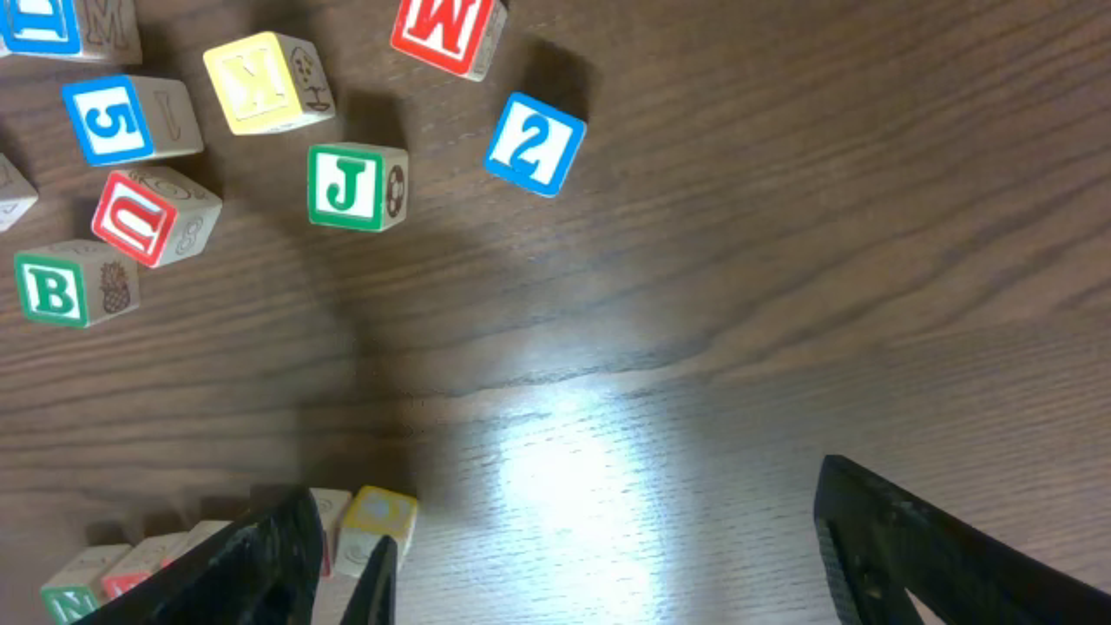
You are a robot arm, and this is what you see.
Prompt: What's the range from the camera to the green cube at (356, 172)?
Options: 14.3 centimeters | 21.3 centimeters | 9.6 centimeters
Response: 21.3 centimeters

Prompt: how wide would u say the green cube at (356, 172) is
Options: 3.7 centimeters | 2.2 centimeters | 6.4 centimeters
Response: 3.7 centimeters

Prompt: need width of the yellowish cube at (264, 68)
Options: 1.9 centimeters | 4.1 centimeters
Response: 4.1 centimeters

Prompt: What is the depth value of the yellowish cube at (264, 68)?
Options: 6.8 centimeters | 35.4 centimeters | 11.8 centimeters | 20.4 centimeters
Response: 20.4 centimeters

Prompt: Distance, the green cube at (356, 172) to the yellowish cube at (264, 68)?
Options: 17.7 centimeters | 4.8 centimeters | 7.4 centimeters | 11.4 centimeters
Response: 4.8 centimeters

